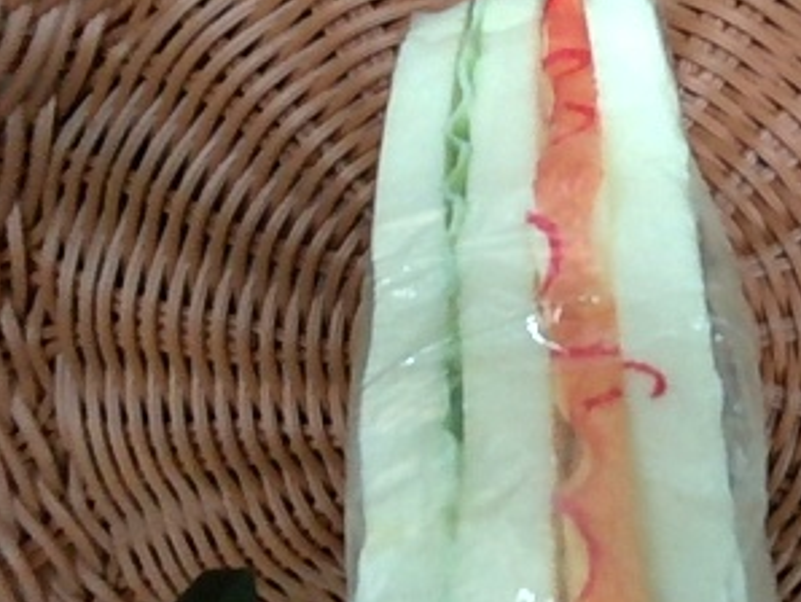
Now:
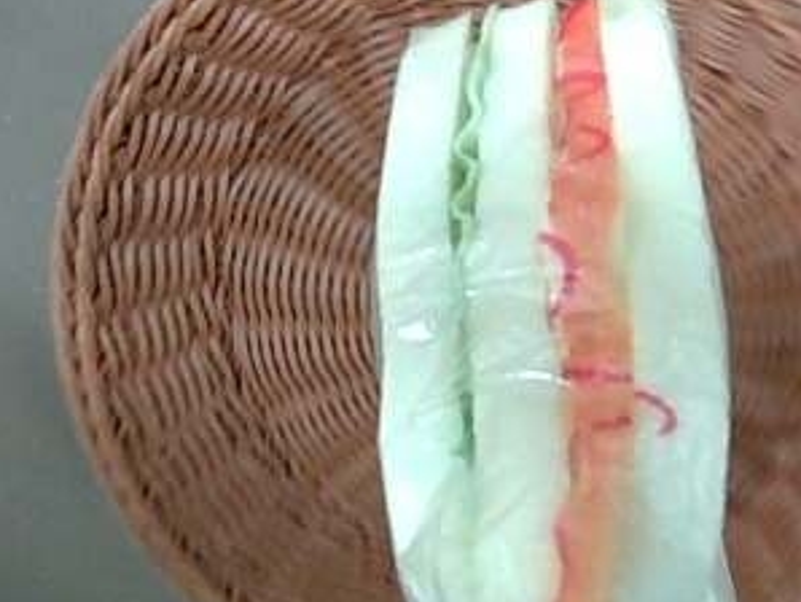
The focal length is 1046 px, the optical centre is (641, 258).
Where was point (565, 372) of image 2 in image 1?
moved
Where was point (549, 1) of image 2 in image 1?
moved
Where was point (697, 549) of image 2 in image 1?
moved
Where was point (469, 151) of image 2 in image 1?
moved
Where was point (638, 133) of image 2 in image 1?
moved
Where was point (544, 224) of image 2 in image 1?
moved
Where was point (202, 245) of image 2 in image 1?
[2, 234]
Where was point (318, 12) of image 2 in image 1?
out of view
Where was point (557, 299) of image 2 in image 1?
moved
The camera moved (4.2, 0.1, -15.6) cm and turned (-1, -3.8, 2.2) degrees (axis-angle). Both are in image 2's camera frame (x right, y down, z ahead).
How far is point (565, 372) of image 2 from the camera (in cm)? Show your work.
Same point in image 1: it moved, so can't triangulate
Depth by eye ≈ 13.8 cm
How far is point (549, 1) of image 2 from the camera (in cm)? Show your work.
Same point in image 1: it moved, so can't triangulate
Depth by eye ≈ 16.8 cm
